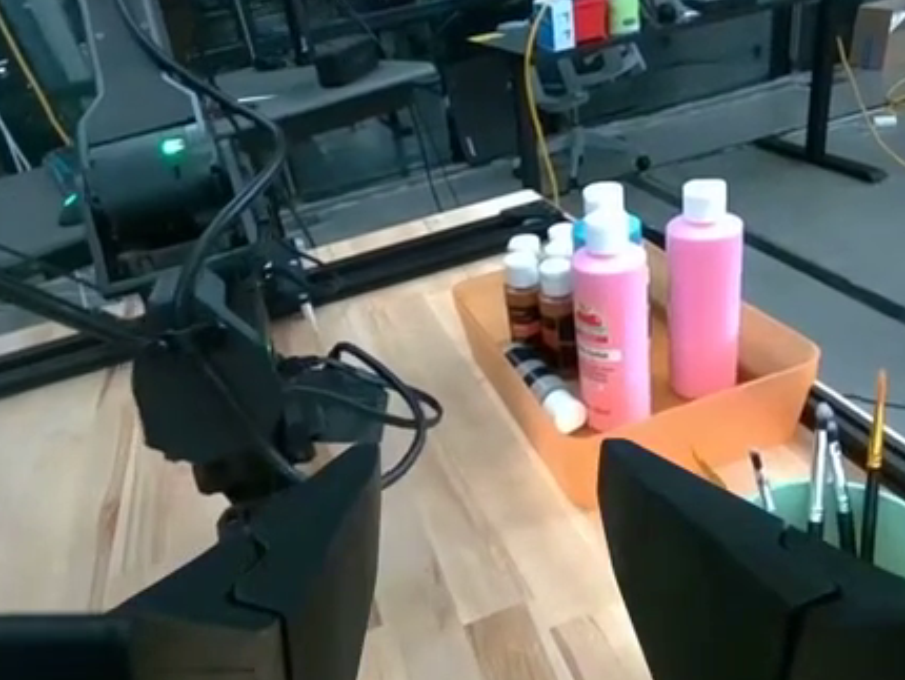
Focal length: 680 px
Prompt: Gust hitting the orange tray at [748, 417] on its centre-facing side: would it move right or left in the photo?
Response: right

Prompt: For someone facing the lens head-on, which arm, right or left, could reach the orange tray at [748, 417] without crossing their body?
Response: left

